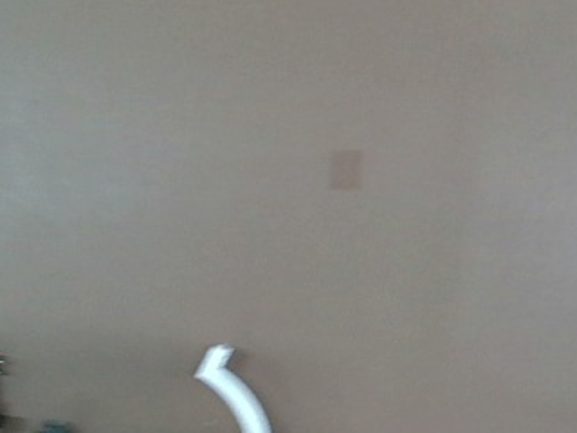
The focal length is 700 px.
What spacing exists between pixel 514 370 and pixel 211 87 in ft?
1.05

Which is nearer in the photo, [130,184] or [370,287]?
[370,287]

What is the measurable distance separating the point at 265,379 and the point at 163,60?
0.858 ft

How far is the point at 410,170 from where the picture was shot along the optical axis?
0.53 metres

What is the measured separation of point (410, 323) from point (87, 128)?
296mm

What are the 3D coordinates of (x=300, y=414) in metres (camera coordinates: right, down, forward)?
(0.009, 0.154, 0.536)

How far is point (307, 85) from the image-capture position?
554 mm

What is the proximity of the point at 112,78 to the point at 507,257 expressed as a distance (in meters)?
0.34

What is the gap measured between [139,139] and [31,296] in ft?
0.50

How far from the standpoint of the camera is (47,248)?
58.2 centimetres

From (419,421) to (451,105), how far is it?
243 millimetres

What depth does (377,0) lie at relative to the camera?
1.798 feet

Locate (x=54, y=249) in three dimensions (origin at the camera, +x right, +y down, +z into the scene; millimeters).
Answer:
(-183, 28, 581)

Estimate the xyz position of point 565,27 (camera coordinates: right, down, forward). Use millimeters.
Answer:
(209, -142, 521)

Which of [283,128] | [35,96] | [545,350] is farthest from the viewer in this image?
[35,96]

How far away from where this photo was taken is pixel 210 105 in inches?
22.29

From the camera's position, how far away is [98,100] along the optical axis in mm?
583

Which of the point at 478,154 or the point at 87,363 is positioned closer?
the point at 478,154

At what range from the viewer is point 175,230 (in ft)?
1.85

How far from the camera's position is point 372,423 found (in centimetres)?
52.5

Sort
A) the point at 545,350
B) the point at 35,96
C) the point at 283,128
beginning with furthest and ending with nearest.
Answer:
the point at 35,96 → the point at 283,128 → the point at 545,350

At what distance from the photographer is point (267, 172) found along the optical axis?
0.55 metres

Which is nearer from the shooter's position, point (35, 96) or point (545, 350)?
point (545, 350)
